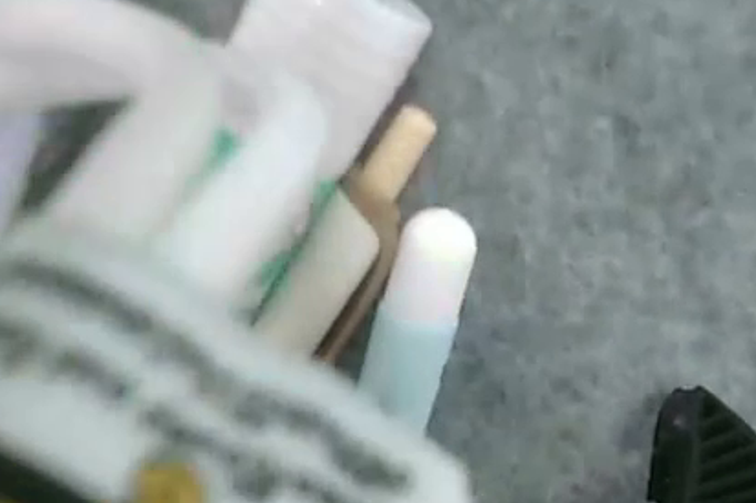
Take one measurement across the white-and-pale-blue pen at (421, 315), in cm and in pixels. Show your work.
Real size ≈ 1.1 cm
Edges: (380, 303), (457, 326)
Size in the image = √((457 − 380)² + (326 − 303)²) = 80 px
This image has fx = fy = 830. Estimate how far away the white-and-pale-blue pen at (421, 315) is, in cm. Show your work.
Depth = focal length × real size ÷ size in the image = 830 × 1.1 ÷ 80 = 11.4 cm
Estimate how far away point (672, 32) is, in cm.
9.8
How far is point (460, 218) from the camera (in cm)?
11.1
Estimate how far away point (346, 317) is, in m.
0.111
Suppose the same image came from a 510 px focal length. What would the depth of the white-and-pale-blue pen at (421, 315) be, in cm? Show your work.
Depth = focal length × real size ÷ size in the image = 510 × 1.1 ÷ 80 = 7.0 cm
